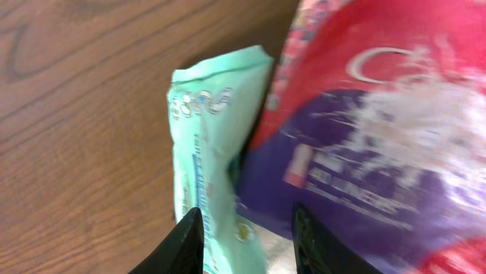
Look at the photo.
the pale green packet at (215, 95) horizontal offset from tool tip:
14 millimeters left
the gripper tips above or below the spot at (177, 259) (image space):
above
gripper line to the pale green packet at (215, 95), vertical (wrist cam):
36 millimeters up
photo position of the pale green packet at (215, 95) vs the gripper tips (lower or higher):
higher
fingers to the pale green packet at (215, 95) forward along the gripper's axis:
58 millimeters
